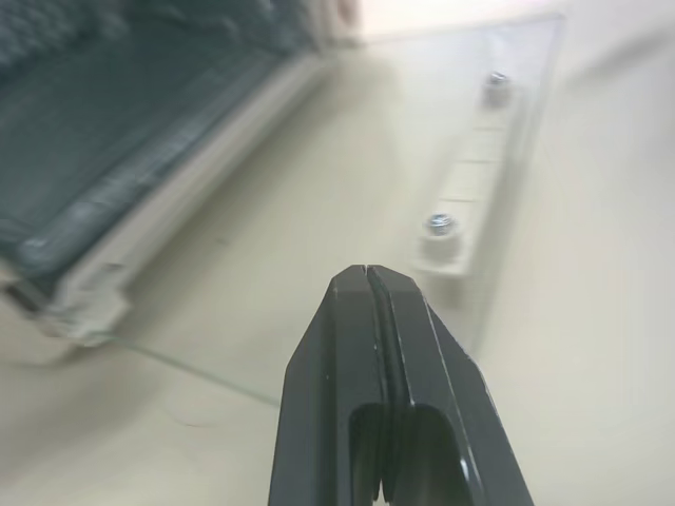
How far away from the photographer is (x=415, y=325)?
0.228 ft

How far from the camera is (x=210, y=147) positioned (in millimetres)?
224

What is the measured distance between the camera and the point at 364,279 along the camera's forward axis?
84 millimetres

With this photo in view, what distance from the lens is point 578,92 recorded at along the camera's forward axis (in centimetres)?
24.2

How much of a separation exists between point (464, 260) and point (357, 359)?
0.099m

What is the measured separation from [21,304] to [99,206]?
0.185 feet

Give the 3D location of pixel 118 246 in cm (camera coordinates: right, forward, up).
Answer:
(-9.7, 18.3, 0.4)

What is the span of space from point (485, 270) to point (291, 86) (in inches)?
7.20

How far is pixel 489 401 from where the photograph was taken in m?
0.061

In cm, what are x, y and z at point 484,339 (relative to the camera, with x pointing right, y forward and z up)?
(5.1, 14.5, -3.0)

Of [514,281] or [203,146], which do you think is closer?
[514,281]

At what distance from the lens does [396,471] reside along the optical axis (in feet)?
0.201

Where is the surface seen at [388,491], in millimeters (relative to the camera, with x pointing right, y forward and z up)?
(8, 62, -36)

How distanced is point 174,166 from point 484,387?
0.200m

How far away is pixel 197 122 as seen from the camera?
24.3 cm

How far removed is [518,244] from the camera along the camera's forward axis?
0.171 meters

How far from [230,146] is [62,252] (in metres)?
0.099

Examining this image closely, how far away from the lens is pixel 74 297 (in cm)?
17.0

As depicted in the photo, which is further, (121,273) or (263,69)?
(263,69)
